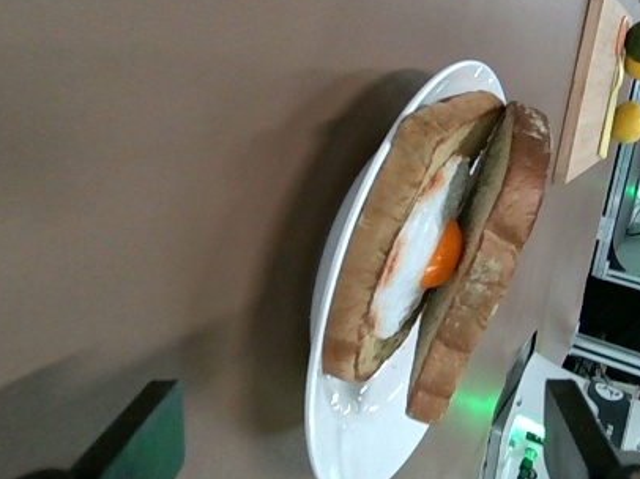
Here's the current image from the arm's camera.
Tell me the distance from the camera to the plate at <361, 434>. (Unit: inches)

12.1 inches

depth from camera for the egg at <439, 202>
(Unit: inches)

10.2 inches

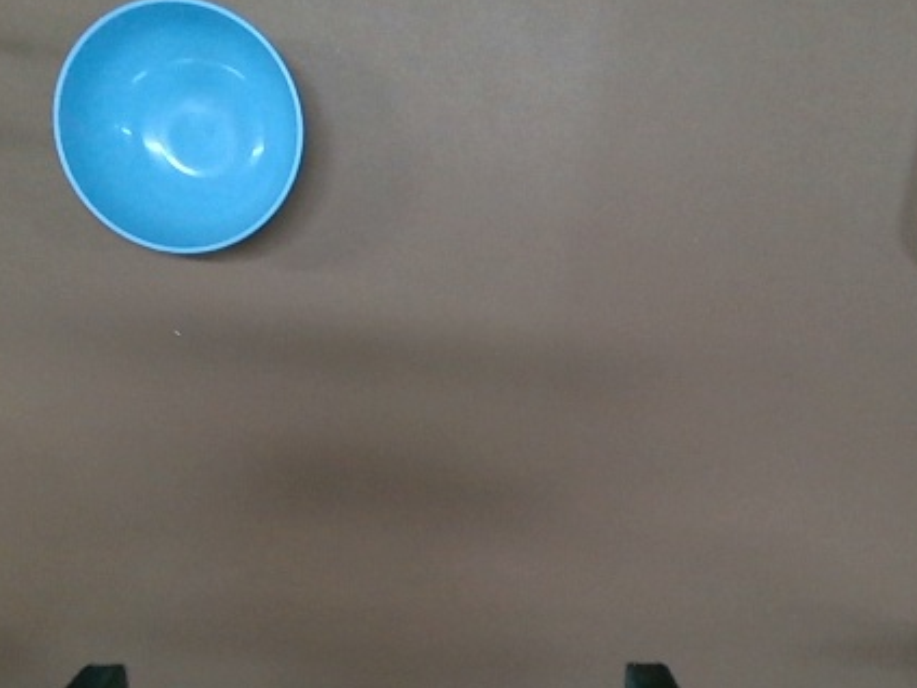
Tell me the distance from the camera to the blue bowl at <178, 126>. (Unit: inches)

19.4 inches

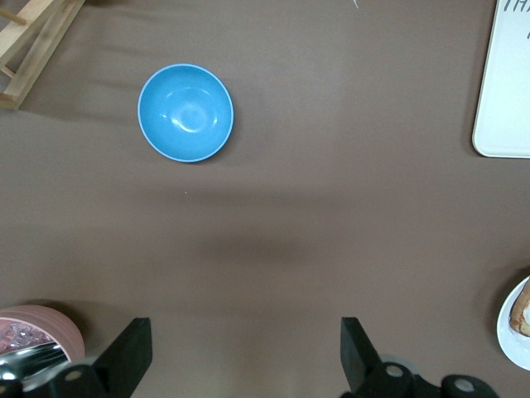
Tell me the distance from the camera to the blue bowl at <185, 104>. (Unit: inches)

19.3 inches

